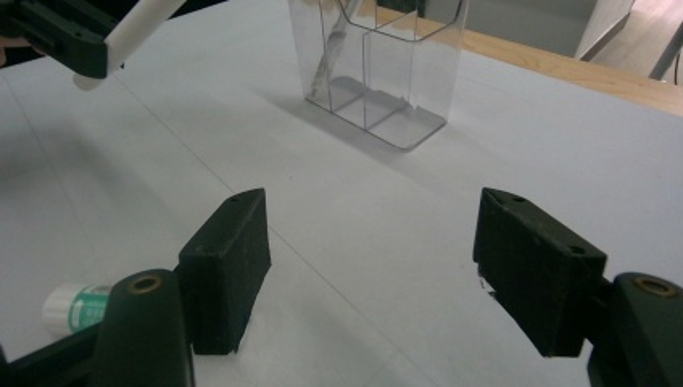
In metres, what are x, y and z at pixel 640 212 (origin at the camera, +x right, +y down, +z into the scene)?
(0.185, 0.011, 0.214)

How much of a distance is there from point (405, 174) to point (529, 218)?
0.17m

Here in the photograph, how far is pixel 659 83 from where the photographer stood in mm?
339

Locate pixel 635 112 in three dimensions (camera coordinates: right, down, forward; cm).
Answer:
(24.2, -6.7, 28.4)

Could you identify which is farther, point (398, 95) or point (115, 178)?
point (115, 178)

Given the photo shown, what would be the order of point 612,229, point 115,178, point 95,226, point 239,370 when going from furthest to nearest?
1. point 115,178
2. point 95,226
3. point 612,229
4. point 239,370

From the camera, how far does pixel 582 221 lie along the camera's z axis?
21.1 cm

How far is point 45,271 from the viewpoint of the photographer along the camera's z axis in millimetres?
212

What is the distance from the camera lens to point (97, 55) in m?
0.17

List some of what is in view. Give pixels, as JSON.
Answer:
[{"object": "clear organiser", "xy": [379, 65]}]

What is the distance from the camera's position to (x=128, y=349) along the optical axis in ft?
0.17

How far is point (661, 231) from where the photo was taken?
20.3cm

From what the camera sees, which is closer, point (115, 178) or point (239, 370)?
point (239, 370)

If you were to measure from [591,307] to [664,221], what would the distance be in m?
0.20

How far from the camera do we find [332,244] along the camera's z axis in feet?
0.69

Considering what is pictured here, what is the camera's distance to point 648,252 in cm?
19.4

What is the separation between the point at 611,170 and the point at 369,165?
0.17 m

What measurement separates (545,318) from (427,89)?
0.633 feet
